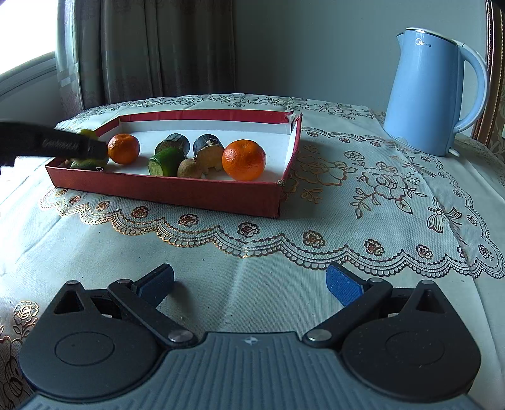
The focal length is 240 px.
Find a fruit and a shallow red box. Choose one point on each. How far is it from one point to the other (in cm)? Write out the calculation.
Fruit: at (244, 160), depth: about 21.9 cm
Shallow red box: at (274, 130), depth: about 33.1 cm
Offset in the image plane: about 8.0 cm
Depth offset = 33.1 - 21.9 = 11.2 cm
Total distance = sqrt(offset in the image plane^2 + depth offset^2) = sqrt(8.0^2 + 11.2^2) = 13.8 cm
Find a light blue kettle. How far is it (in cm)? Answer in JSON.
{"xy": [425, 100], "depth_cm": 29.3}
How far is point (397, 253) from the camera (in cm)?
16.5
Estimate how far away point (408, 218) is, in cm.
19.8
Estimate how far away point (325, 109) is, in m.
0.483
